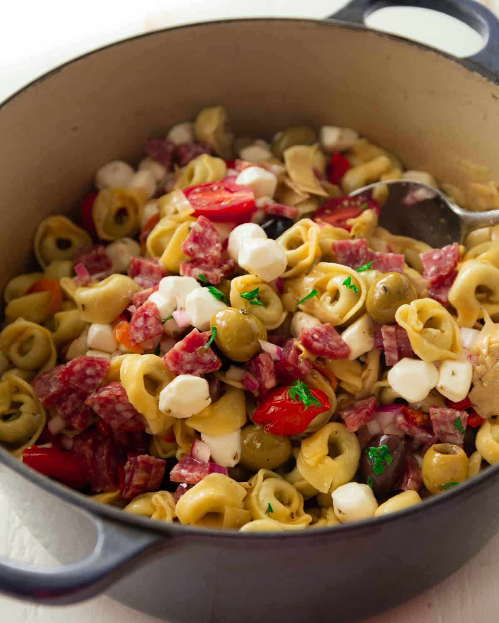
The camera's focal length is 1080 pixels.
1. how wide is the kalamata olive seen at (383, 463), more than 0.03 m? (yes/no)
No
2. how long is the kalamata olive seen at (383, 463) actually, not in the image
About 0.024 m
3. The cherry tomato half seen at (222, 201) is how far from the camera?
About 0.475 m
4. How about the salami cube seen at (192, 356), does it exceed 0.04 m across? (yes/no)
No
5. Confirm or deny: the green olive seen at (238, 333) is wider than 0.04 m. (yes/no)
No
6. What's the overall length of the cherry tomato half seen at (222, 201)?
About 0.031 m
